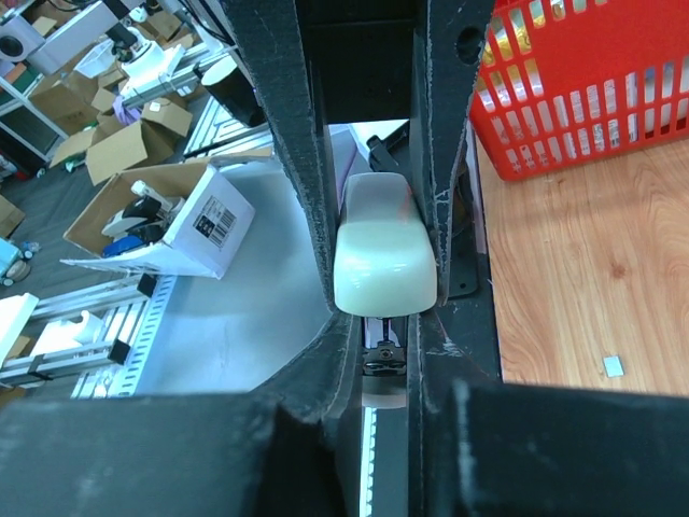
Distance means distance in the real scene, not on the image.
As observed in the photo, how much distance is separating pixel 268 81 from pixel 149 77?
1259 millimetres

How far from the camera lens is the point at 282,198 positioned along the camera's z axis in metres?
0.714

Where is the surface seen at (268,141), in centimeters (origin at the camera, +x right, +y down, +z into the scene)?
(-13.3, -20.8, 83.3)

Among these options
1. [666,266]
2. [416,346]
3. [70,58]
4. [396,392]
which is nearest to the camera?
[416,346]

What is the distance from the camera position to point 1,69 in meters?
3.535

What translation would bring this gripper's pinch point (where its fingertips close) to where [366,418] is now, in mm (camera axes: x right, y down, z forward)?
(15, 133, 286)

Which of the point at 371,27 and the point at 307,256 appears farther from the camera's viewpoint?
the point at 307,256

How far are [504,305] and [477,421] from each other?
1.409 feet

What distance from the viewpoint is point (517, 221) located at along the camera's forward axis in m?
0.487

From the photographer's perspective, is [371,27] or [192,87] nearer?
[371,27]

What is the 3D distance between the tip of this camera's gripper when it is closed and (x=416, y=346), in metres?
0.050

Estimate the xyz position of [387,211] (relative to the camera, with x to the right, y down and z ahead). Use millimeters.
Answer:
(13, -14, 141)

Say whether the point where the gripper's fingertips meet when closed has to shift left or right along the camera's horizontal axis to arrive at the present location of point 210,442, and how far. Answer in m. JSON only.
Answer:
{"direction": "left", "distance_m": 0.016}

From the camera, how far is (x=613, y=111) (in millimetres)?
419

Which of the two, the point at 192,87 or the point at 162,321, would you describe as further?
the point at 192,87

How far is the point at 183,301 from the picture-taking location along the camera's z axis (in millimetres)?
681

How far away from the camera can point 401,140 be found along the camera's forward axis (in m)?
0.419

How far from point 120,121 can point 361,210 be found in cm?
336.8

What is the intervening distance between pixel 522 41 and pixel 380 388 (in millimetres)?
357

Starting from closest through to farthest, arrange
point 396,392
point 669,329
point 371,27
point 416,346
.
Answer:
1. point 416,346
2. point 396,392
3. point 371,27
4. point 669,329

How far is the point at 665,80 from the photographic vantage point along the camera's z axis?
385 mm

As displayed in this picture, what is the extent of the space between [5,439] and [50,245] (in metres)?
3.520

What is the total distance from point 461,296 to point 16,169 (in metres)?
4.768

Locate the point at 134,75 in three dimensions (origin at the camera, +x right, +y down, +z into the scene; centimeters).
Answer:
(-54.4, -47.5, 124.1)

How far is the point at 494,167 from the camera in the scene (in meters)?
0.498

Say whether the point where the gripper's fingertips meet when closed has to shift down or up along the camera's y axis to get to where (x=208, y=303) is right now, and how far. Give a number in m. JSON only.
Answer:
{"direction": "down", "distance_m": 0.044}

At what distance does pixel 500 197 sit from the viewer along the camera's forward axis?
0.517 m
